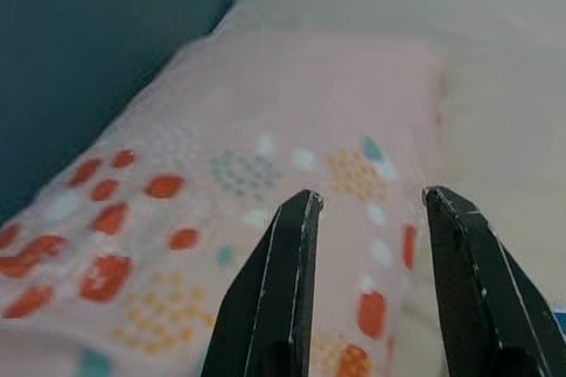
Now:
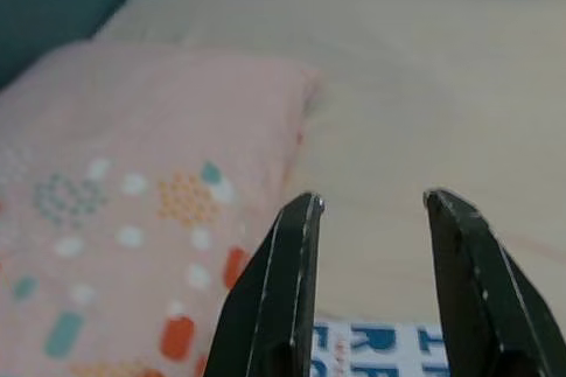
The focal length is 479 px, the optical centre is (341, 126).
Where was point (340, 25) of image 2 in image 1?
[455, 10]
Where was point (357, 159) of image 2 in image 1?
[502, 140]
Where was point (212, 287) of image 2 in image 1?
[395, 264]
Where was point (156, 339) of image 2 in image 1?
[354, 313]
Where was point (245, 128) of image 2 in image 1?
[395, 107]
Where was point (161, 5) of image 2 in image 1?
[271, 1]
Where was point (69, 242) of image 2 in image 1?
[256, 214]
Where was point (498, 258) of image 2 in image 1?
on the gripper
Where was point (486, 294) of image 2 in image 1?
on the gripper
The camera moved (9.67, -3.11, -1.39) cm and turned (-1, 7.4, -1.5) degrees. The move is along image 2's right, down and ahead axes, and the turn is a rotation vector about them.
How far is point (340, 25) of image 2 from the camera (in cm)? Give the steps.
Match in image 1: (455, 10)
Lens distortion: small
With the camera's turn undone = (455, 10) rotated by (1, -7.4, 1.5) degrees = (395, 6)
Disparity in x = 395 − 340 = 55 px
Pixels from centre = 395 − 341 = 54 px
Depth = (focal length × move right − pixels from centre × move ahead) / disparity = (479 × 9.67 − 54 × (-1.39)) / 55 = (4631.93 − (-75.06)) / 55 = 4706.99 / 55 = 85.6 cm
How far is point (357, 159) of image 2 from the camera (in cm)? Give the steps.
Match in image 1: (502, 140)
Lens distortion: small
With the camera's turn undone = (502, 140) rotated by (1, -7.4, 1.5) degrees = (435, 135)
Disparity in x = 435 − 357 = 78 px
Pixels from centre = 435 − 341 = 94 px
Depth = (focal length × move right − pixels from centre × move ahead) / disparity = (479 × 9.67 − 94 × (-1.39)) / 78 = (4631.93 − (-130.66)) / 78 = 4762.59 / 78 = 61.1 cm
